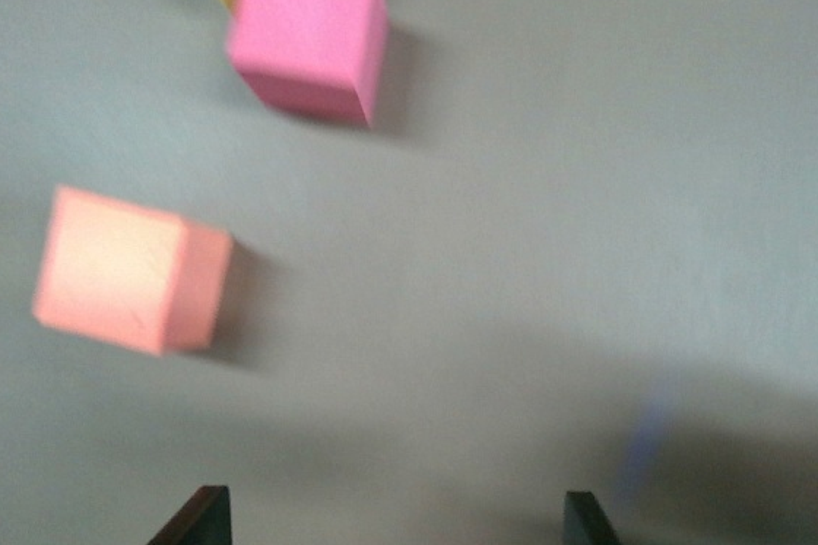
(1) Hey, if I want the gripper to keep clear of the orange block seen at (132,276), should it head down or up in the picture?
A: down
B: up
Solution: A
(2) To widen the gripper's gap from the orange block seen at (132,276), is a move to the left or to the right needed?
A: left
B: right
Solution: B
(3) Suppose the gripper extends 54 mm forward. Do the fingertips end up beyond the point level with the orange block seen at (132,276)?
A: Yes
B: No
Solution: B
